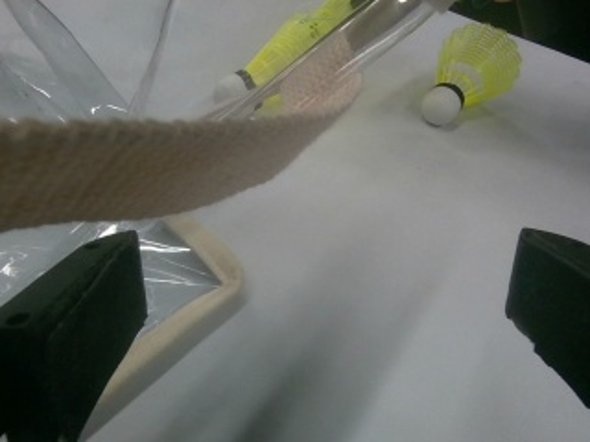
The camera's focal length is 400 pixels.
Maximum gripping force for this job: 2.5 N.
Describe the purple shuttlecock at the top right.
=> The shuttlecock at the top right is not purple; it is bright yellow with a white tip and a black band.
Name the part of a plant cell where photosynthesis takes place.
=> The chloroplast
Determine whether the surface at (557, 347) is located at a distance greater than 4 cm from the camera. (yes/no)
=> Yes.
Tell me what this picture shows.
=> A gripper's dark fingers frame a white surface holding a clear plastic item with beige trim and a strap, with yellow shuttlecocks lying behind it.
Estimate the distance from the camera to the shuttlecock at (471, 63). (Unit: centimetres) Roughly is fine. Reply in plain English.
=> Around 30 cm.
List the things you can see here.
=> Yellow shuttlecocks, a beige fabric strap, a clear plastic item with beige trim, a clear tube-like piece, and two dark gripper fingers on a white surface.
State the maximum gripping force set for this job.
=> 2.5 N
